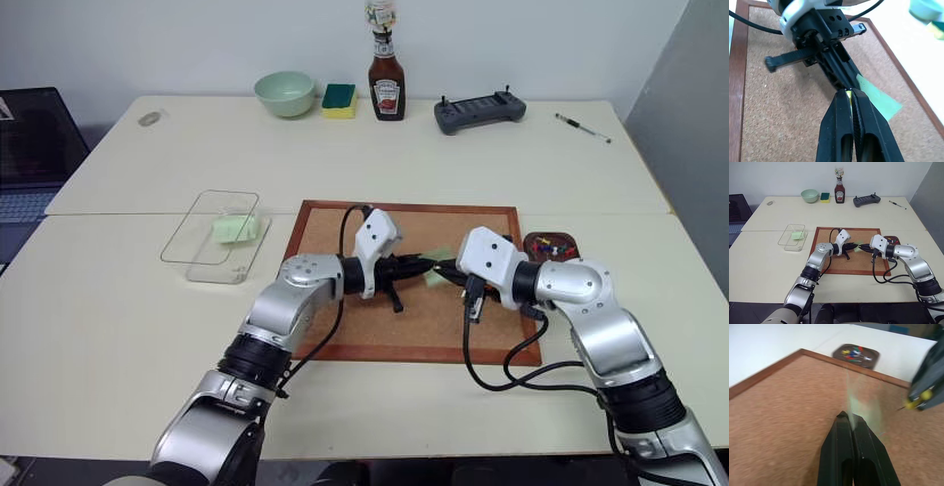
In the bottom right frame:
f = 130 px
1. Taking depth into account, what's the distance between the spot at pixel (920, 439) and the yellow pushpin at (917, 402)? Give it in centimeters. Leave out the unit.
9.2
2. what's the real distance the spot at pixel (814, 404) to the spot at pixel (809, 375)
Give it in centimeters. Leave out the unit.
6.9
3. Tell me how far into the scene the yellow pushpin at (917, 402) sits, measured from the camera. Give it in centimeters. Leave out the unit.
7.4
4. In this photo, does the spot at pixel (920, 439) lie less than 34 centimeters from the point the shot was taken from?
yes
